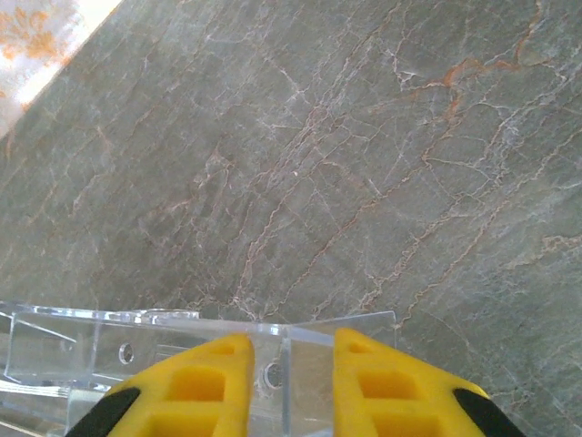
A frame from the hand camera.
Seen from the camera, pixel <226, 252> lies at a depth of 0.203 m.
The estimated depth of pixel <421, 75> from the camera is 0.169 m.
Looking through the camera, pixel <413, 310> is about 0.150 m away.
Looking at pixel <303, 29> and pixel <43, 231>, what sits nearer the lens is pixel <303, 29>.
The camera is separated from pixel <60, 148> by 0.316 m.
In camera coordinates, pixel <118, 415> has a depth of 0.059 m.
